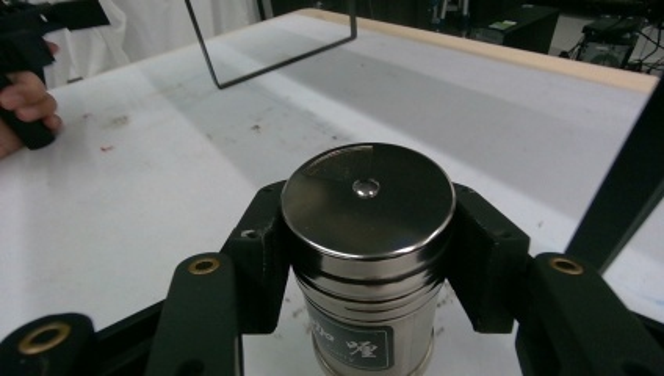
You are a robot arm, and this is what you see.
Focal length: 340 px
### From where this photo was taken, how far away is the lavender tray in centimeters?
Can't see any lavender tray.

